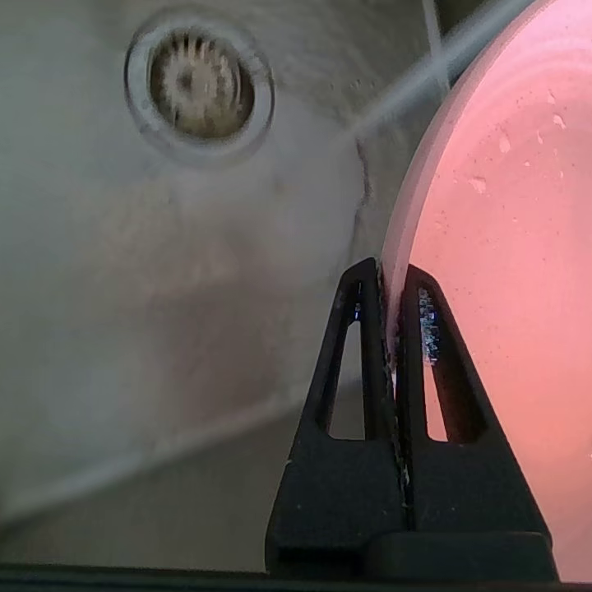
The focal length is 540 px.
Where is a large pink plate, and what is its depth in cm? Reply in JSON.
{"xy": [578, 220], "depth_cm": 19.4}
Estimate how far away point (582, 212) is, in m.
0.194
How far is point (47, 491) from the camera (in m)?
0.377
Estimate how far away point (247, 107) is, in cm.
43.8
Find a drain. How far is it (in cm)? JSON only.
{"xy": [198, 80], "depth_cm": 41.6}
